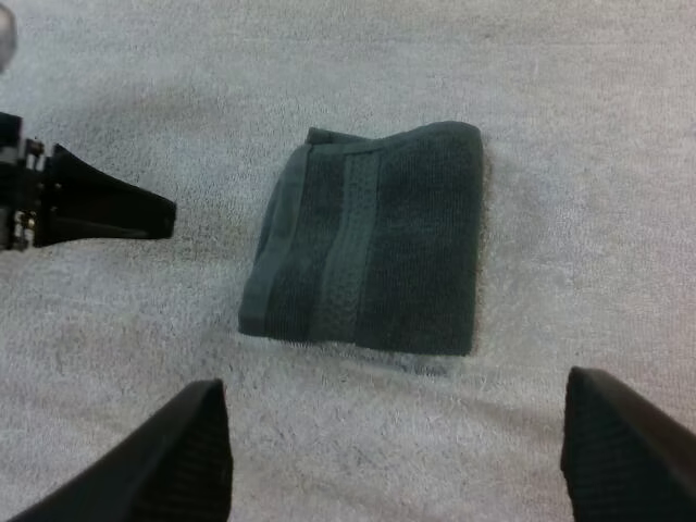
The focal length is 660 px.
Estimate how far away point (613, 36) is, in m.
0.454
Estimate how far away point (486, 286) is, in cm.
41.6
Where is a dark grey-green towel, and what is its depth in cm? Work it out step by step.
Pixel: (365, 261)
Opposite edges: (263, 226), (476, 240)
Apparent span = sqrt((476 - 263)^2 + (240 - 226)^2) = 213 px
Actual span ≈ 14.9 cm
Depth = focal length * actual span / apparent span = 660 * 14.9 / 213 = 46.2 cm
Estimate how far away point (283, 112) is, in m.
0.496
